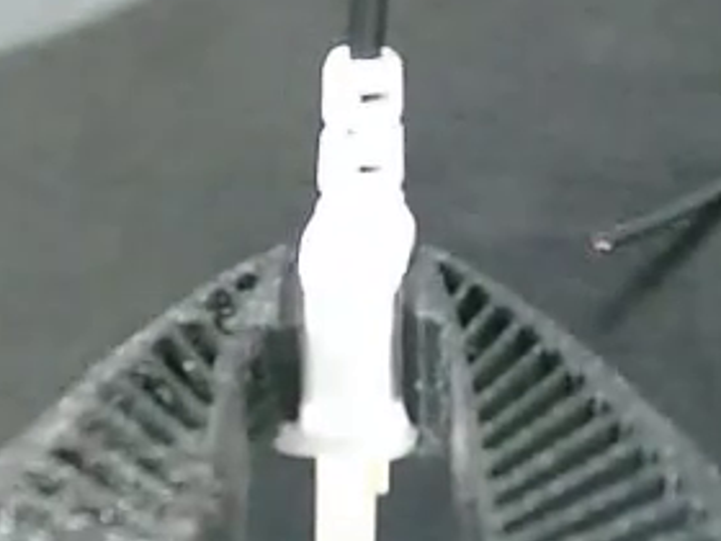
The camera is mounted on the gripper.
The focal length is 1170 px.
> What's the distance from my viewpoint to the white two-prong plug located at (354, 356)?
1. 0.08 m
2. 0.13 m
2.
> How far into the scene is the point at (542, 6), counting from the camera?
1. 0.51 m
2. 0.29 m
2.
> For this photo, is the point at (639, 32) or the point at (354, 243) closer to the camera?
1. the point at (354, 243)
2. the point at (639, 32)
1.
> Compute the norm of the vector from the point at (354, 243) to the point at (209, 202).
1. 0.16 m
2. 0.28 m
1.
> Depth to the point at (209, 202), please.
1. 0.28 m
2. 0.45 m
1.
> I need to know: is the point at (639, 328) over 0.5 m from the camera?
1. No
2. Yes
1.
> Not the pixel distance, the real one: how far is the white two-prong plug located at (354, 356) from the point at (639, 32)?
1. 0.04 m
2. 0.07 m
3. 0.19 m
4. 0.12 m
3.
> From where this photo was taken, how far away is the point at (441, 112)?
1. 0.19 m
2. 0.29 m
2.
